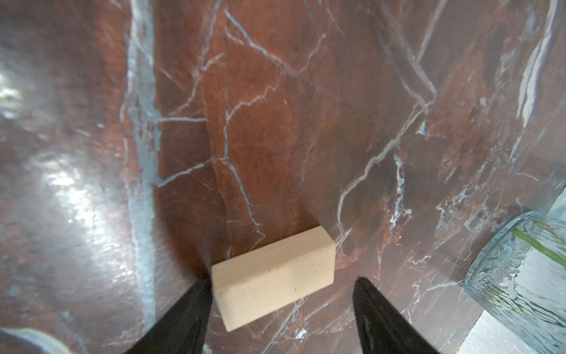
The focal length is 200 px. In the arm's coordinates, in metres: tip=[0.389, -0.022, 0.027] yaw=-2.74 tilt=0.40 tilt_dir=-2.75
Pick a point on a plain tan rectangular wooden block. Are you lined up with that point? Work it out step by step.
Plain tan rectangular wooden block: at (272, 285)
Where the gripper would land: (282, 288)
Error right in the image ~ -0.006 m
Error up in the image ~ 0.005 m
Image right, in the arm's axes = (cos(yaw), sin(yaw)) = (cos(-2.74), sin(-2.74)) = (-0.920, -0.391)
Image up, in the arm's axes = (-sin(yaw), cos(yaw)) = (0.391, -0.920)
Move = error right * image right + error up * image up = -0.006 * (-0.920, -0.391) + 0.005 * (0.391, -0.920) = (0.007, -0.002) m
New position = tip + move = (0.389, -0.022) + (0.007, -0.002) = (0.396, -0.024) m
Length of the move = sqrt(0.007**2 + (-0.002)**2) = 0.007 m
Lined up (within 0.02 m)? 0.007 < 0.02, so yes
